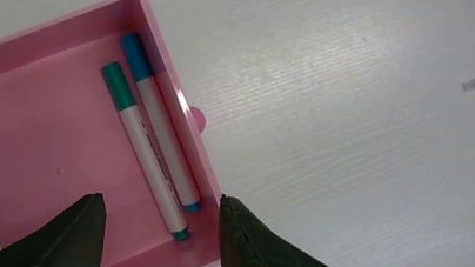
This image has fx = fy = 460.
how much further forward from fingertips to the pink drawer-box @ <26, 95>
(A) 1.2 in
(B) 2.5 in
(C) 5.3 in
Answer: (C)
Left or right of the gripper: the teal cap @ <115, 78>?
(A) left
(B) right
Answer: (A)
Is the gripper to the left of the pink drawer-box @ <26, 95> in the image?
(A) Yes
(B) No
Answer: (B)
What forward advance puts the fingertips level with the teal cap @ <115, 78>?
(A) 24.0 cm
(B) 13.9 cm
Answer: (B)
